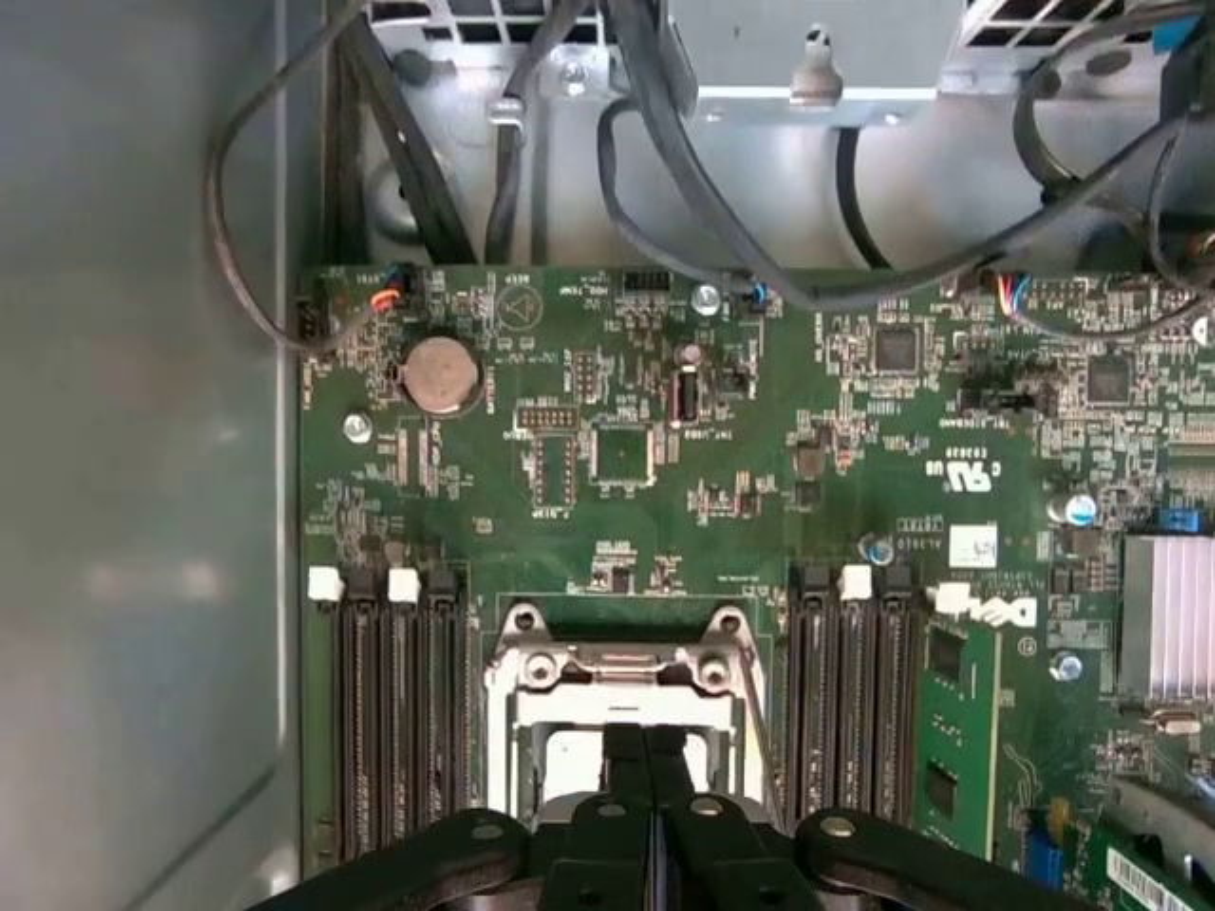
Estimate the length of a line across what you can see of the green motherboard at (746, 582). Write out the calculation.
Actual size ≈ 22.7 cm
Edge pixels: (302, 563), (1159, 600)
Size in the image = √((1159 - 302)² + (600 - 563)²) = 858 px
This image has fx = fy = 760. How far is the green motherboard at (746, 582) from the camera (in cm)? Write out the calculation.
Depth = focal length · actual size / size in the image = 760 · 22.7 / 858 = 20.1 cm
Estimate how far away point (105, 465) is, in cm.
13.2
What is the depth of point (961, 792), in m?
0.182
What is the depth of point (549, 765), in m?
0.200
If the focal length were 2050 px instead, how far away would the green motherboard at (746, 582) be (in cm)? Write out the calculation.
Depth = focal length · actual size / size in the image = 2050 · 22.7 / 858 = 54.2 cm
